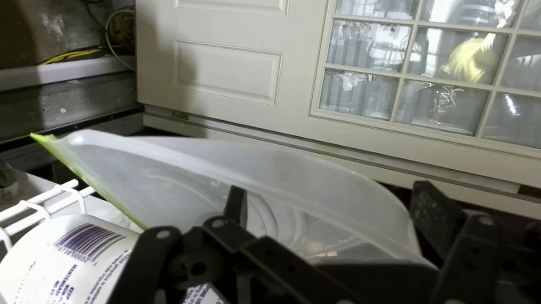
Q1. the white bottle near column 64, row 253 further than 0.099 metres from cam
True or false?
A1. True

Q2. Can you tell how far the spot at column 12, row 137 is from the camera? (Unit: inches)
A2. Depth: 47.6 inches.

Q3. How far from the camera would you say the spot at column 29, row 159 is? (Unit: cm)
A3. Close to 126.6 centimetres.

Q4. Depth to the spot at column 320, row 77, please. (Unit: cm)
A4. 129.1 centimetres or so.

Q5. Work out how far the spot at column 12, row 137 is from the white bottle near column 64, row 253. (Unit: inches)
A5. About 53.9 inches.

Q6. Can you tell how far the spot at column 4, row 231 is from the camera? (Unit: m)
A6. I'd estimate 0.186 metres.

